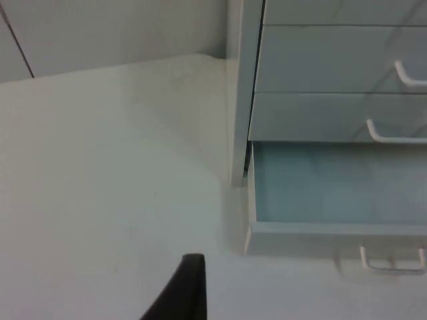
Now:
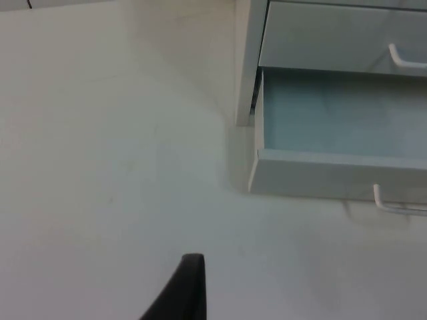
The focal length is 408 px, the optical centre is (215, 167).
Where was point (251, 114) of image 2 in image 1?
[244, 176]
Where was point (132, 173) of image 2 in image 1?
[135, 239]
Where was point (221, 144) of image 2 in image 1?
[218, 206]
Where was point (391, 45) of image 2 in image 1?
[369, 121]
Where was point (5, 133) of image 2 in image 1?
[15, 205]
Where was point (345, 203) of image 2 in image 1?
[337, 260]
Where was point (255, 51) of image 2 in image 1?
[245, 128]
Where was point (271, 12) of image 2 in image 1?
[256, 99]
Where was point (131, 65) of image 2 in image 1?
[131, 129]
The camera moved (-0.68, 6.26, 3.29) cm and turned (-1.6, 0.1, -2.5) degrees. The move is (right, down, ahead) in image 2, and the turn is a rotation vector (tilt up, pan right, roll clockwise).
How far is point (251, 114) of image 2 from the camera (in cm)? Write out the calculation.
Match in image 1: (244, 176)
Lens distortion: small
With the camera's turn undone = (244, 176) rotated by (1.6, -0.1, 2.5) degrees = (243, 166)
Shift in y = 166 - 114 = 52 px
Pixels from centre = 166 - 167 = -1 px
Depth = (focal length * move down - pixels from centre * move ahead) / shift = (408 * 6.26 - (-1) * 3.29) / 52 = (2554.08 - (-3.29)) / 52 = 2557.37 / 52 = 49.2 cm
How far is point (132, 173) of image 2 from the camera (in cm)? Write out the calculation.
Match in image 1: (135, 239)
Lens distortion: small
With the camera's turn undone = (135, 239) rotated by (1.6, -0.1, 2.5) degrees = (132, 224)
Shift in y = 224 - 173 = 51 px
Pixels from centre = 224 - 167 = 57 px
Depth = (focal length * move down - pixels from centre * move ahead) / shift = (408 * 6.26 - 57 * 3.29) / 51 = (2554.08 - 187.53) / 51 = 2366.55 / 51 = 46.4 cm
